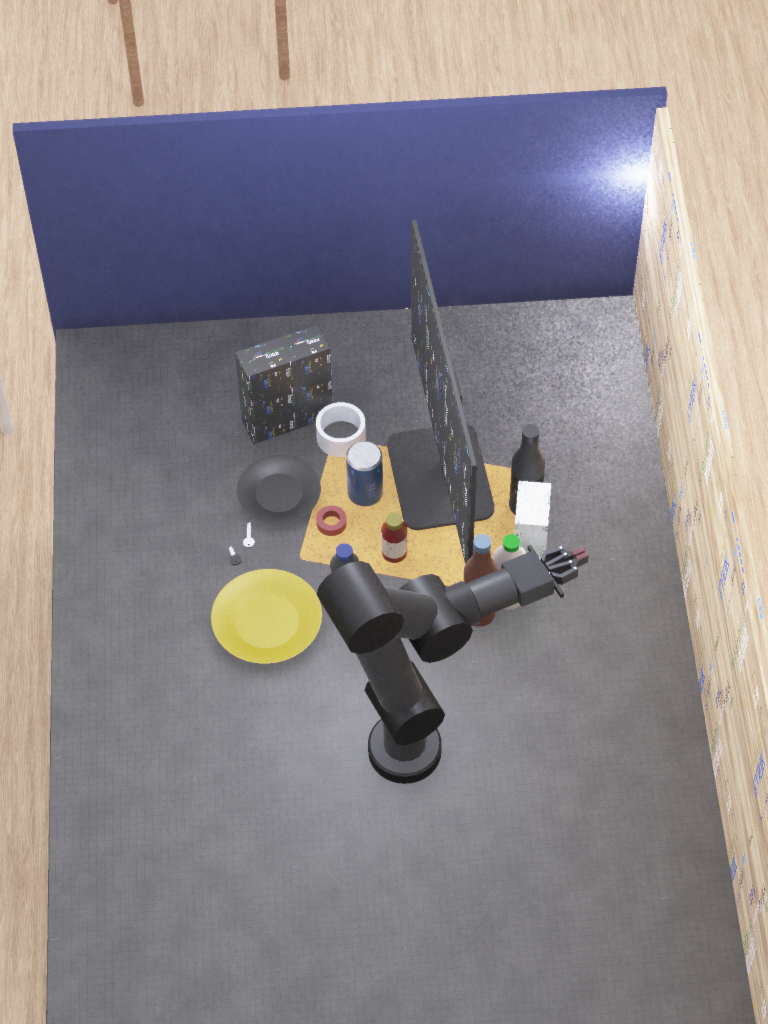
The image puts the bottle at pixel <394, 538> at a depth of 4.10 m.
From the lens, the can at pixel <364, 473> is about 4.14 m away.
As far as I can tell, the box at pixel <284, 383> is 4.20 m from the camera.
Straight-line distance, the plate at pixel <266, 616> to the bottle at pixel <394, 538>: 0.27 m.
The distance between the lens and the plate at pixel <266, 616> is 4.10 m.
